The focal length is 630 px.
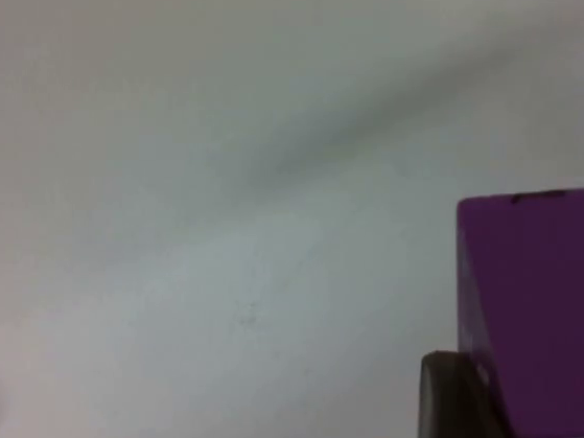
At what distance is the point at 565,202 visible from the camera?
0.104 metres

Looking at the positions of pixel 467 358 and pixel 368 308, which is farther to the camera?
pixel 368 308

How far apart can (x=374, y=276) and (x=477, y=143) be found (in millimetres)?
59

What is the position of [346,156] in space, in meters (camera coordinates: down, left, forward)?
(-0.022, -0.019, 0.220)

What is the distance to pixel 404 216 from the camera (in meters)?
0.227

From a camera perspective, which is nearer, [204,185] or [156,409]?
[204,185]

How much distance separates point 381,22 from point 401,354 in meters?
0.121

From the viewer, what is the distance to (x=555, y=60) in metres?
0.214

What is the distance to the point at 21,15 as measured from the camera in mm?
203

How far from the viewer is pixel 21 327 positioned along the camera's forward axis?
231mm

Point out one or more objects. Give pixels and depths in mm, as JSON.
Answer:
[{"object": "purple block", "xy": [551, 315], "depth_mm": 93}]

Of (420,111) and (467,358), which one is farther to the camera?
(420,111)

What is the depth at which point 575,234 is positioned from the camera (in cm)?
10.0

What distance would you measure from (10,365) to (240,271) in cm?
9.0

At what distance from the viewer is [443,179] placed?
0.224 meters

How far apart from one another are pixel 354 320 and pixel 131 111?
4.27 inches

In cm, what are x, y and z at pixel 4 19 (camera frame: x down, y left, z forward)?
(-6.2, 8.9, 20.3)

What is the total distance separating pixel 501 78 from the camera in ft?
0.705
